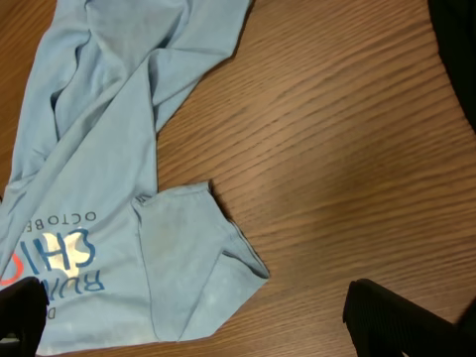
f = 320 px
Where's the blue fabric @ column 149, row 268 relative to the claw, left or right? left
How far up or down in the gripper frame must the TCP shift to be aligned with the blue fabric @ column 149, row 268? down: 19.3 cm
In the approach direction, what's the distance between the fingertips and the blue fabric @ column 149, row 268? 23.9 cm
